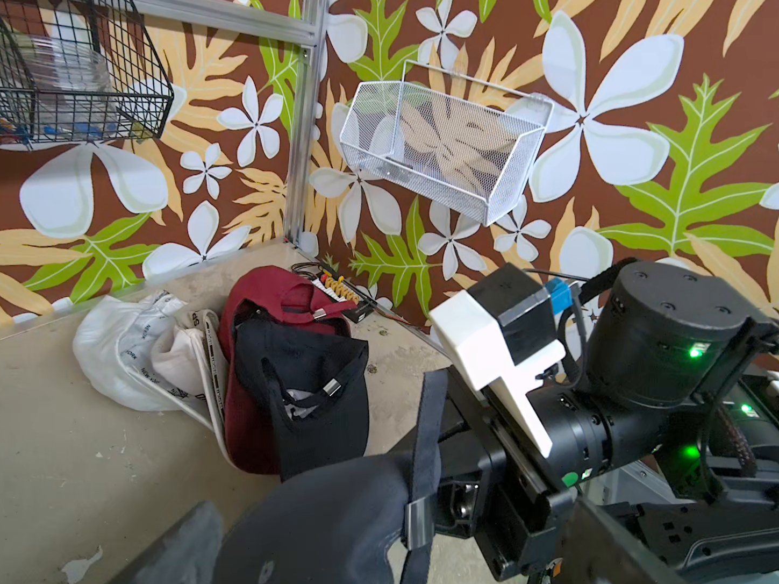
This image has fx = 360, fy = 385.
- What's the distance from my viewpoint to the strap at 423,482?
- 17.1 cm
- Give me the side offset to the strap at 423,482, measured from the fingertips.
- 1.3 cm to the right
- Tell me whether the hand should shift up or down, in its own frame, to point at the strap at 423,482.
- down
